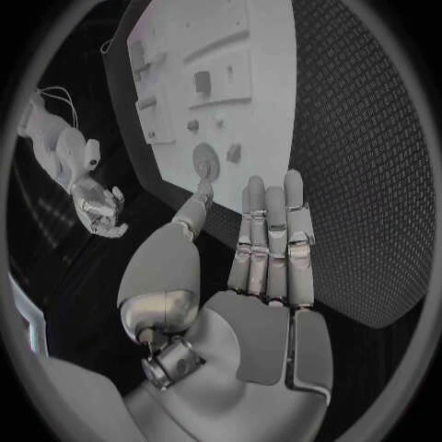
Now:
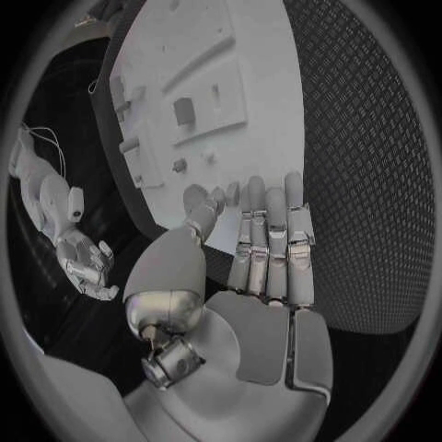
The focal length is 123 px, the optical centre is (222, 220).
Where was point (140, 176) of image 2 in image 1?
[153, 132]
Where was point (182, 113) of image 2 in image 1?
[201, 83]
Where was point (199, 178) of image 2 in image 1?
[208, 138]
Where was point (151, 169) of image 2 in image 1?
[165, 127]
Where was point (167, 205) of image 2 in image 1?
[176, 161]
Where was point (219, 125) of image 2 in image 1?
[230, 98]
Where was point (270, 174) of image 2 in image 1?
[266, 142]
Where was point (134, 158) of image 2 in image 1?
[149, 116]
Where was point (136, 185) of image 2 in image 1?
[147, 141]
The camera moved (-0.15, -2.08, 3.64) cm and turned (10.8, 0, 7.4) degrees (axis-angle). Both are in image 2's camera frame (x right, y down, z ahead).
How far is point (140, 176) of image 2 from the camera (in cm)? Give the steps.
In image 1: (153, 132)
Lens distortion: too large to triangulate
Estimated depth ≈ 24.0 cm
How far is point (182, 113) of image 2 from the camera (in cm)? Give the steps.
In image 1: (201, 83)
Lens distortion: too large to triangulate
Estimated depth ≈ 10.5 cm
